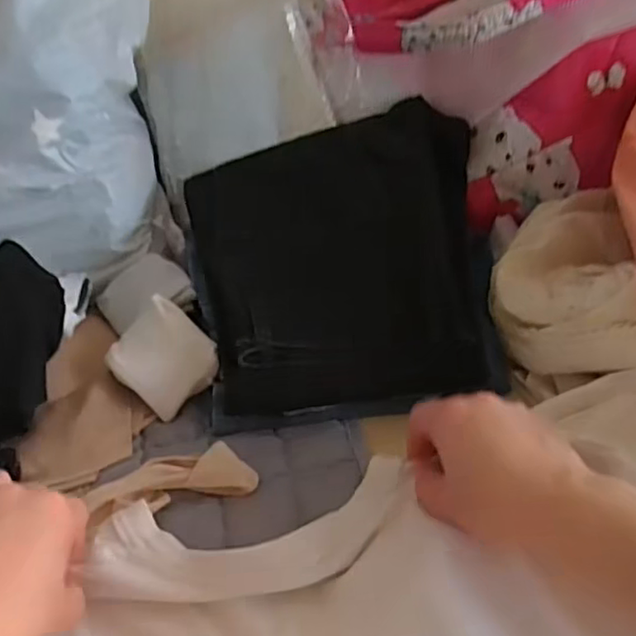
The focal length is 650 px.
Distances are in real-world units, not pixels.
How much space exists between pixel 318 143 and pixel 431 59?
0.132 m

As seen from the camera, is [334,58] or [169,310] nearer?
[169,310]

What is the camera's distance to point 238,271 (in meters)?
0.489

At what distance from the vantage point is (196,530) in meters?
0.406

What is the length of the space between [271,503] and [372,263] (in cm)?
20.2

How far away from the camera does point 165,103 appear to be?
694 mm

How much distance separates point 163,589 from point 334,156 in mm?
383

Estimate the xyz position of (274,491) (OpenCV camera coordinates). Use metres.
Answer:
(-0.029, 0.115, 0.428)

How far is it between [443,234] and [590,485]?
0.268 meters

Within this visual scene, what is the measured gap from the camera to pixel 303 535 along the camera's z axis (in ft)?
1.269

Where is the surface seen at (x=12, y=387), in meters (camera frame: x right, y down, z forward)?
(-0.217, 0.050, 0.459)

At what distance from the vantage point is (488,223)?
610 mm

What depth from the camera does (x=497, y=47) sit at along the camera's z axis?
1.886ft

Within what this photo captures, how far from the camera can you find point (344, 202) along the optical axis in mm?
552

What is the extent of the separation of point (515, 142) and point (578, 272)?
0.454 ft

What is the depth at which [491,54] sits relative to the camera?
1.901 ft

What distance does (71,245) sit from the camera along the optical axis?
1.845ft

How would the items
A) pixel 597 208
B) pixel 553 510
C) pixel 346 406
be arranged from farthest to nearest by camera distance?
1. pixel 597 208
2. pixel 346 406
3. pixel 553 510

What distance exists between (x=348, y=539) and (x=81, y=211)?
36.2 cm

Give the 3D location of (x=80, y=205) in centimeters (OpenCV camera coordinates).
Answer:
(-20.5, -9.7, 55.8)

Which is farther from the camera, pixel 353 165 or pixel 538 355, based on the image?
pixel 353 165

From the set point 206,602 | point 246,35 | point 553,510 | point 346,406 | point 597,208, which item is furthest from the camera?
point 246,35

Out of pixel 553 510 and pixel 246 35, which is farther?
pixel 246 35
